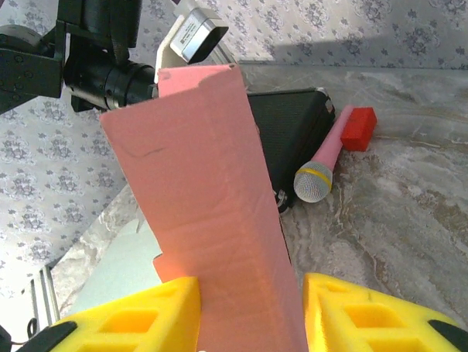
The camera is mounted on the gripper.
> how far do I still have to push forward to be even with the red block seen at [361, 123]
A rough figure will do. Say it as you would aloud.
thirty-five centimetres
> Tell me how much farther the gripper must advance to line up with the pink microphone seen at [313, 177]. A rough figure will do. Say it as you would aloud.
twenty-nine centimetres
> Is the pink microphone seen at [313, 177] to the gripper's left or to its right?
right
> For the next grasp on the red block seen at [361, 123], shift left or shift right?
right
